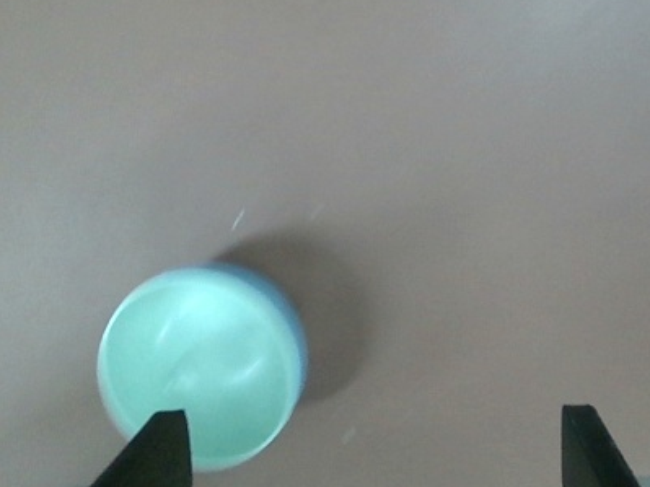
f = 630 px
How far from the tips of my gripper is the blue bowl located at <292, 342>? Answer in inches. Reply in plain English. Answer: The blue bowl located at <292, 342> sits 10.6 inches from the gripper's fingertips.
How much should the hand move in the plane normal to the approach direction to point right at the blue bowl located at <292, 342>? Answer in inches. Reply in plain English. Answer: To line the gripper up with the blue bowl located at <292, 342> in its own frame, it should move 2.8 inches left and 2.8 inches down.
